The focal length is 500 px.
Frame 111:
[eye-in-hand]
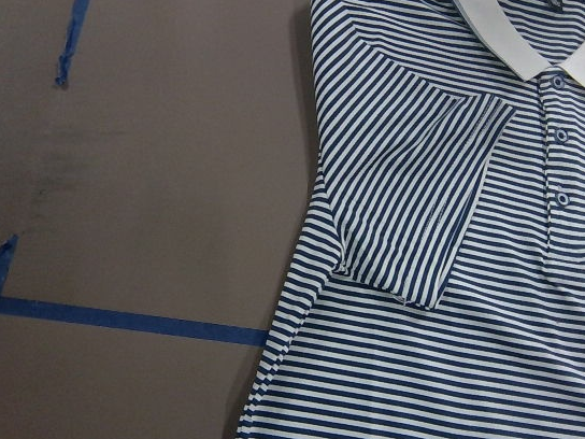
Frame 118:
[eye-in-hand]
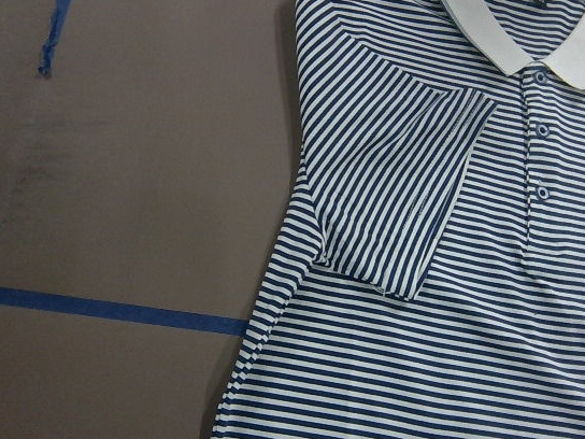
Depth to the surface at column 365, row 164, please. 35.6 centimeters
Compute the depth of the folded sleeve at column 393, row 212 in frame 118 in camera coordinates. 34.5 centimeters
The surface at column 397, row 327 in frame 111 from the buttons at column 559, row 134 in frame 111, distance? 20.0 centimeters
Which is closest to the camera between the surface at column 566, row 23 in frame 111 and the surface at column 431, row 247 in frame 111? the surface at column 431, row 247 in frame 111
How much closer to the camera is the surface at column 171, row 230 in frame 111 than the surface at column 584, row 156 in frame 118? 6.4 centimeters
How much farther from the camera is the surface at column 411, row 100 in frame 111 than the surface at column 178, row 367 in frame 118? 7.3 centimeters
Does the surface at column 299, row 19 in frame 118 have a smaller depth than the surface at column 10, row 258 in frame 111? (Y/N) N
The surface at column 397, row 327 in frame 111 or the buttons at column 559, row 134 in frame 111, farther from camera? the buttons at column 559, row 134 in frame 111
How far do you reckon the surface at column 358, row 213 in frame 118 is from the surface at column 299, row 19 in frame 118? 15.4 centimeters
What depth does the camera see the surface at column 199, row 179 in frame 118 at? 33.9 centimeters
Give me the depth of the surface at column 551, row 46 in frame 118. 41.9 centimeters
